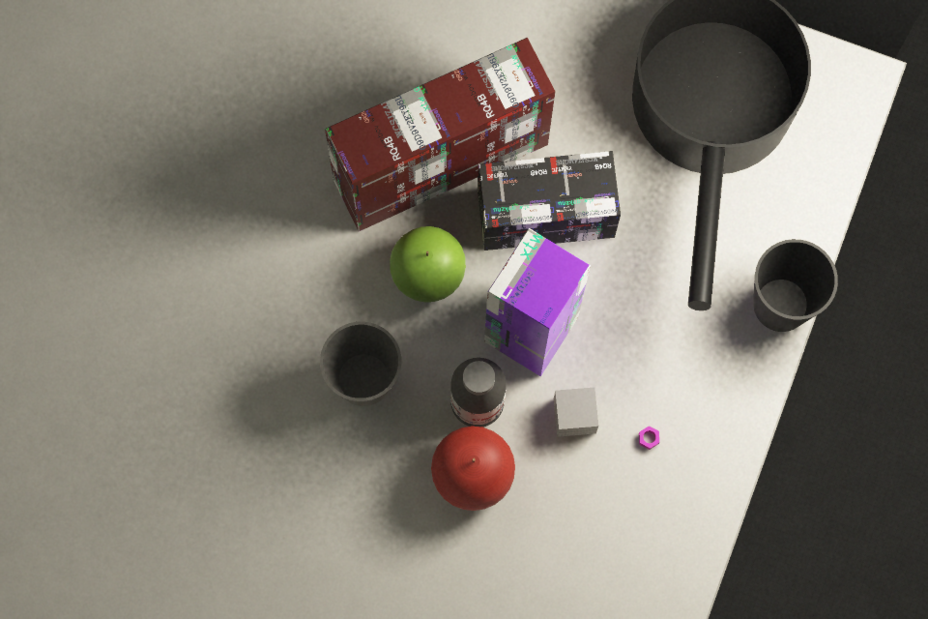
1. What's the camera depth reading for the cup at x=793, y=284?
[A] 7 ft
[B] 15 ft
A
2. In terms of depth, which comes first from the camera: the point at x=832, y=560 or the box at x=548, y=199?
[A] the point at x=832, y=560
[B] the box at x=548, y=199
B
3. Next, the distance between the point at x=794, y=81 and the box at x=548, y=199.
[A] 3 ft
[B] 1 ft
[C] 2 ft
B
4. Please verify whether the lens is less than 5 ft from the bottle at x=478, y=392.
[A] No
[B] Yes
A
